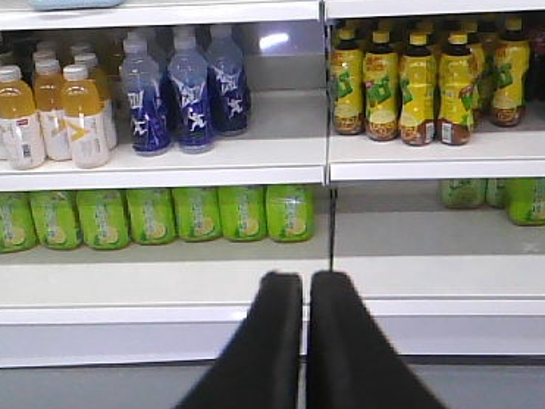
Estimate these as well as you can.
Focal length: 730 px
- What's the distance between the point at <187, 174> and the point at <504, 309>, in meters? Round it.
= 0.6
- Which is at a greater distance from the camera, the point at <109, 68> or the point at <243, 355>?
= point at <109, 68>
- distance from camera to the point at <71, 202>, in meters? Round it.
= 1.5
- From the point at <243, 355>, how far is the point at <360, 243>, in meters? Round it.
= 1.4
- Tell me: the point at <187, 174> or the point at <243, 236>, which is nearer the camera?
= point at <187, 174>
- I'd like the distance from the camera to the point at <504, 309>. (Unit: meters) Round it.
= 1.3
